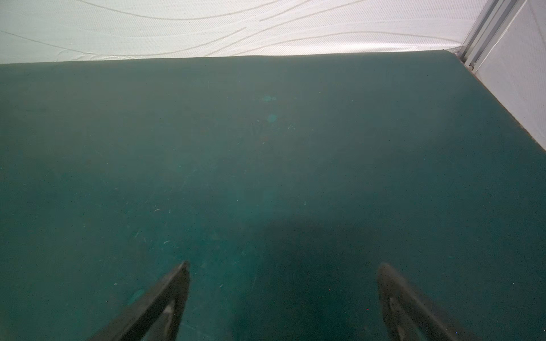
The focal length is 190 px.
The spot at 244,128 is how far from the camera? A rough figure will do.
around 265 millimeters
Tell me how far into the scene the spot at 65,174 sits, measured from the camera. A rough figure will do.
around 231 millimeters
Compared with the spot at 454,143, is the spot at 73,105 farther from the camera? Answer yes or no.
yes
How far away from the viewer does the spot at 283,269 sit? A rough figure will do.
around 159 millimeters
